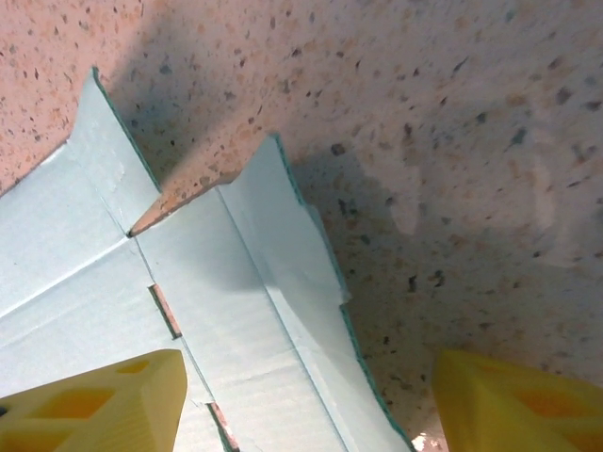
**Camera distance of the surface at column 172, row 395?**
~8.7 centimetres

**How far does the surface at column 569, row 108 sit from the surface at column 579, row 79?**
~0.6 centimetres

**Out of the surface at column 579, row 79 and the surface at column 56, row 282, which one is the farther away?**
the surface at column 56, row 282

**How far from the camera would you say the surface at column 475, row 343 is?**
~9.1 centimetres

